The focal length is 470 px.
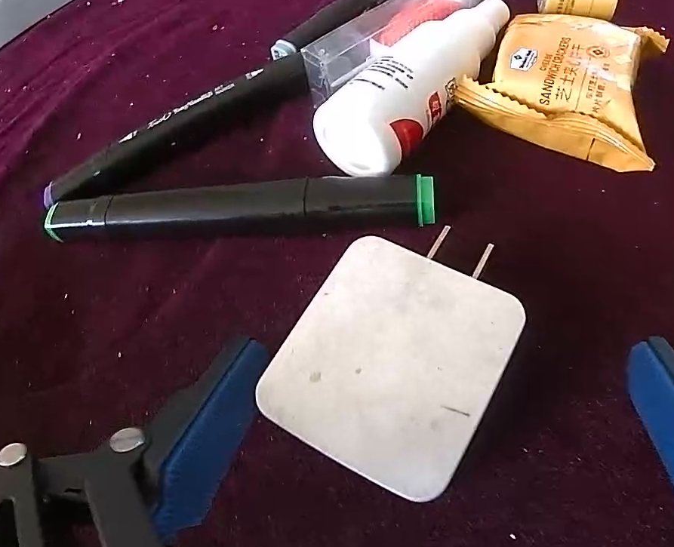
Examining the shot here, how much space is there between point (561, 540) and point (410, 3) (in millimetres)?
184

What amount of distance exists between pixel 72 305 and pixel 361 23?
0.143 m

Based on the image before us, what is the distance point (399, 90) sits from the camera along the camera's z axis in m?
0.126

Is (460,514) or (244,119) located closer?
(460,514)

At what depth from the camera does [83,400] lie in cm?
12.7

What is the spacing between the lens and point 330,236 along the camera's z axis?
13.6 cm

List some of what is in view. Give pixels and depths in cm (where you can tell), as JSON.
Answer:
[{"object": "yellow cracker packet", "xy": [567, 91], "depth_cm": 11.3}, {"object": "white charger", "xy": [394, 370]}, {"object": "white bottle", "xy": [405, 91], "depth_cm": 12.6}]

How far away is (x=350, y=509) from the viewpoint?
0.328 ft

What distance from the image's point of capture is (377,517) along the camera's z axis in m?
0.098

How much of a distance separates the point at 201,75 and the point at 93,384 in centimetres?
13.8

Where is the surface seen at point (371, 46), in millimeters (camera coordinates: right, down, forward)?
(9, -74, 139)

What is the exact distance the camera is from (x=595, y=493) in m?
0.088

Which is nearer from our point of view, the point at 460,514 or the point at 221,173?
the point at 460,514

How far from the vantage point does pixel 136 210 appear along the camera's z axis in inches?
5.49

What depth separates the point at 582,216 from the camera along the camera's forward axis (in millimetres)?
122

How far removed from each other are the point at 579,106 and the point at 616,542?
119 mm

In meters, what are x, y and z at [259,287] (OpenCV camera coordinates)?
(-0.023, 0.004, 0.133)

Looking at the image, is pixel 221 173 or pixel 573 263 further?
pixel 221 173
